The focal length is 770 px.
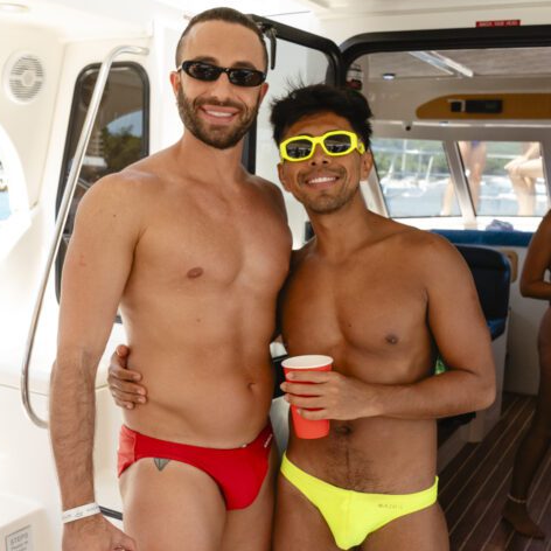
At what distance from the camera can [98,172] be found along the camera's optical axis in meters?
4.19

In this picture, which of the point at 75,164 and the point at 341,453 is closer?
the point at 341,453

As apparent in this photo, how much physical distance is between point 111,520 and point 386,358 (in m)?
1.63

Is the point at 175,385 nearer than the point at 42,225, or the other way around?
the point at 175,385

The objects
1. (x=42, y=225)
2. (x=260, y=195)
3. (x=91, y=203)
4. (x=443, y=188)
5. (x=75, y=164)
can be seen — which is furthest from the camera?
(x=443, y=188)

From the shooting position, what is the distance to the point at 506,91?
6.53 meters

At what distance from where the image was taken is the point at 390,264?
2.06 metres

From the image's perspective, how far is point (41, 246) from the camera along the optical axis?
4.47 m

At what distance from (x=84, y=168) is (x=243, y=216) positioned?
2387 millimetres

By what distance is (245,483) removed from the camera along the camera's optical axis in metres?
2.08

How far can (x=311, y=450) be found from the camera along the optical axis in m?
2.14

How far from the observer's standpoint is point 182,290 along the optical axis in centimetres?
193

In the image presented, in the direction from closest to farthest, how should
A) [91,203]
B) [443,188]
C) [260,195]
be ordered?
[91,203] < [260,195] < [443,188]

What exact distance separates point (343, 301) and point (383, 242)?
20 centimetres

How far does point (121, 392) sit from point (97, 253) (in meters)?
0.38

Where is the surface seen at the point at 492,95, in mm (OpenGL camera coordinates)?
(1844, 1535, -6567)

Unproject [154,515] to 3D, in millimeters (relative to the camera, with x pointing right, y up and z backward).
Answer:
(-299, -593, -1902)

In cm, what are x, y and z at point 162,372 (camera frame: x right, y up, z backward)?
(-29, -25, -196)

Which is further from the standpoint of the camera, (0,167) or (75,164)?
(0,167)

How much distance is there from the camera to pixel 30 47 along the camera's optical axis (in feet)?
13.3

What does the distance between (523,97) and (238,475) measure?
17.7 feet

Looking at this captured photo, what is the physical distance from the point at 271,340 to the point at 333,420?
0.28 metres

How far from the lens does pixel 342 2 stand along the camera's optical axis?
3.02 m
